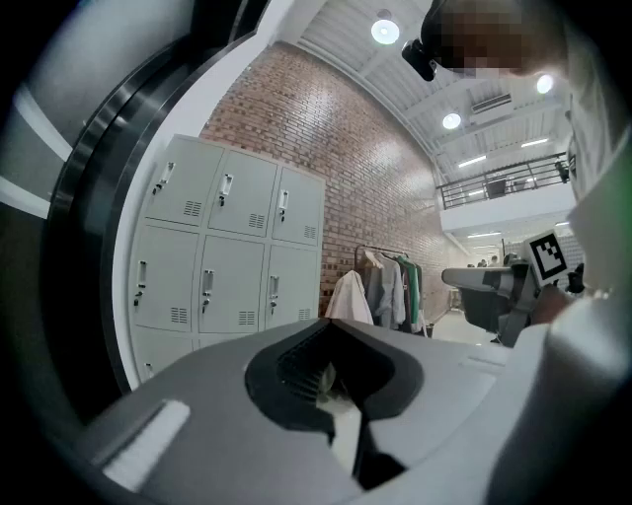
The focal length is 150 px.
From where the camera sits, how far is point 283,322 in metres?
0.653

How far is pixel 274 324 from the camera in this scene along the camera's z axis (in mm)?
627
